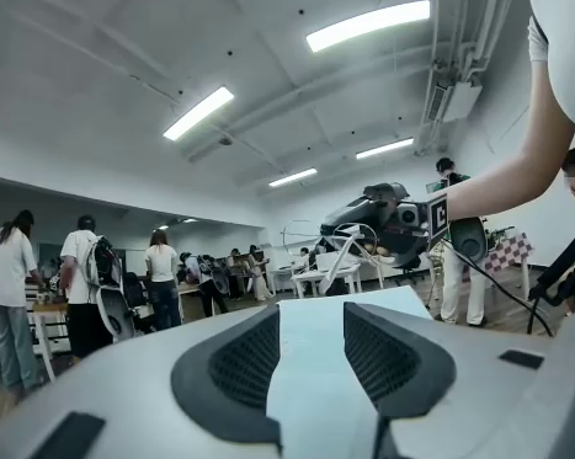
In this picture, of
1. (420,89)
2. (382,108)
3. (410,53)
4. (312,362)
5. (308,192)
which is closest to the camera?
(312,362)

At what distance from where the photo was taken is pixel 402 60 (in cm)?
178.6

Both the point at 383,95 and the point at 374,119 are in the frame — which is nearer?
the point at 383,95

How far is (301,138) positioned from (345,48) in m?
2.01

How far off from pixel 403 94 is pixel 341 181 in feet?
8.92

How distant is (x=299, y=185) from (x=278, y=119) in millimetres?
2438

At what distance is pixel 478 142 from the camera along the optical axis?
2.23 meters

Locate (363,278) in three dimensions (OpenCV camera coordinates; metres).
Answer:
(1.832, 1.229, 4.236)

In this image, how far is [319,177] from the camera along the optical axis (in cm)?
500.7

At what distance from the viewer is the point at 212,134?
3193 mm

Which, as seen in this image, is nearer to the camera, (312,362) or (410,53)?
(312,362)

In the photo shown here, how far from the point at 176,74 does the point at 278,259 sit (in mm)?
4808

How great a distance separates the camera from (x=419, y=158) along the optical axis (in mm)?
4015

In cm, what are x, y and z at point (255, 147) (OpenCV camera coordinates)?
(-70.9, -174.1, 373.5)

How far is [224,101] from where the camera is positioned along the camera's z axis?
179.9 centimetres

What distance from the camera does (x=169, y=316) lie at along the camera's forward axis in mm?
2152

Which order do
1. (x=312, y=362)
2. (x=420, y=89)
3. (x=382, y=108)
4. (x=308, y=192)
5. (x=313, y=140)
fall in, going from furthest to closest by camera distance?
(x=308, y=192) → (x=313, y=140) → (x=382, y=108) → (x=420, y=89) → (x=312, y=362)

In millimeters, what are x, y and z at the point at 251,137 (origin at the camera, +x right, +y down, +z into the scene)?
(-748, -1833, 3464)

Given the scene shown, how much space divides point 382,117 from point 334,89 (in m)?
1.44

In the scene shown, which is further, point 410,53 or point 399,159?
point 399,159

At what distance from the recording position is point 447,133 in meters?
3.16

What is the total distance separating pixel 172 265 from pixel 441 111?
493.2 cm

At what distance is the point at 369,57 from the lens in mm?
1872
